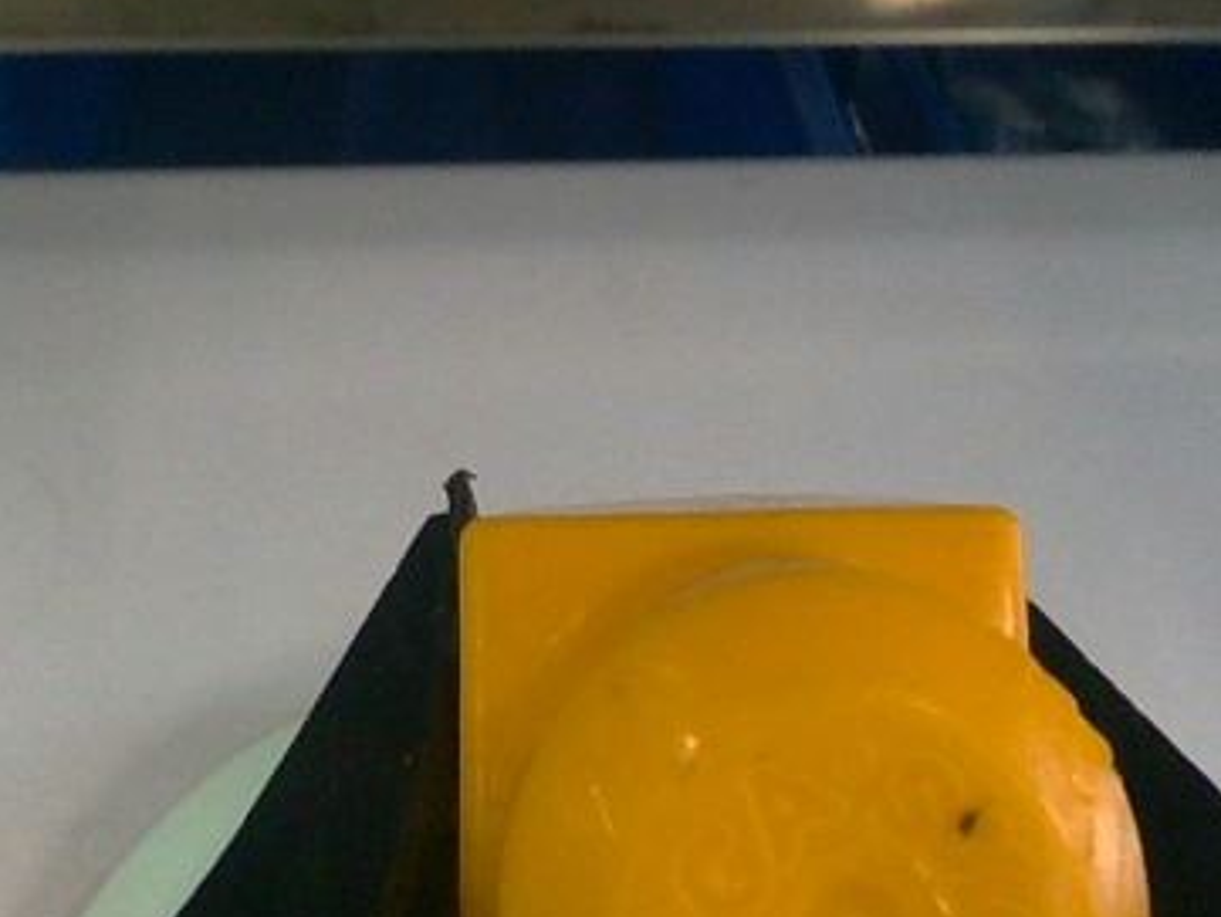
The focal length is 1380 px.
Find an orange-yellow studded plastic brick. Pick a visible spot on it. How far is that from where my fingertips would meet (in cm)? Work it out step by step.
Where the fingertips would meet: at (684, 583), depth: about 10.0 cm
Orange-yellow studded plastic brick: at (789, 800), depth: about 6.0 cm
Ahead = object depth - fingertip depth = 6.0 - 10.0 = -4.0 cm
Right of the fingertips: about 0.1 cm
Down from the fingertips: about 0.0 cm
Total distance = sqrt(ahead^2 + right^2 + down^2) = sqrt((-4.0)^2 + 0.1^2 + 0.0^2) = 4.0 cm
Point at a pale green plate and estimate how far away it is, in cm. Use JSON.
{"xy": [187, 840], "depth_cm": 26.6}
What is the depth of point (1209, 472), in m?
0.357
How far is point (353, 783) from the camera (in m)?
0.070
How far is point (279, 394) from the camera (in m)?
0.353
